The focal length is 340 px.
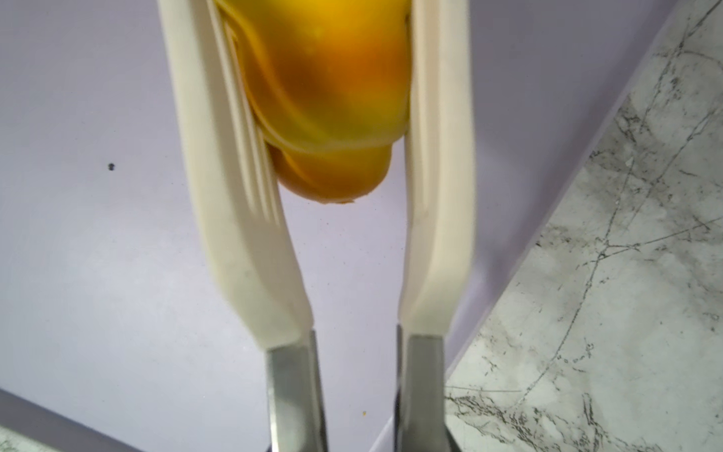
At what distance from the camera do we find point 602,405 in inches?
7.53

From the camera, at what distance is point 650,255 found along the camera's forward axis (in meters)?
0.175

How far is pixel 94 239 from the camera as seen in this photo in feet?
0.556

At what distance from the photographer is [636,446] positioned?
19.6 centimetres

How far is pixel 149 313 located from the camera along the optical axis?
0.177 m

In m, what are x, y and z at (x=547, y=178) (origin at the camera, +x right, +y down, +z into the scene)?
(0.093, -0.022, 0.166)

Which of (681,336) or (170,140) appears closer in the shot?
(170,140)

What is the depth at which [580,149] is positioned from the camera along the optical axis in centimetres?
16.4

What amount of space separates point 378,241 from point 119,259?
0.430ft

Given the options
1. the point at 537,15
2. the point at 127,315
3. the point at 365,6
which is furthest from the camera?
the point at 127,315

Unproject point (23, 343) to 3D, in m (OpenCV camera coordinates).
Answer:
(-0.180, 0.059, 0.180)

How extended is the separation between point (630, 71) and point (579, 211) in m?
0.064

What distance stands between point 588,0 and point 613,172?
7.5 cm

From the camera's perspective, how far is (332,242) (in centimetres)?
17.0

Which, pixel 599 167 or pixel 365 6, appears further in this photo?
pixel 599 167

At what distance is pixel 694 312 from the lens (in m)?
0.181

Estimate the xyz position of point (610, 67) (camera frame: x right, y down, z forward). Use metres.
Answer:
(0.117, -0.069, 0.157)

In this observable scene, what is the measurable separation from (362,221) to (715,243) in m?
0.189

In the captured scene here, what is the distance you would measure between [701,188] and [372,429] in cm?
21.2

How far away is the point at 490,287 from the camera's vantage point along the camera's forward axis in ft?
0.558

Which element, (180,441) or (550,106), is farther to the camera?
(180,441)

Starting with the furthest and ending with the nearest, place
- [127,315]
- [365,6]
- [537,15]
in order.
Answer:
[127,315] → [537,15] → [365,6]

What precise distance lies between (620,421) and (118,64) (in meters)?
0.320
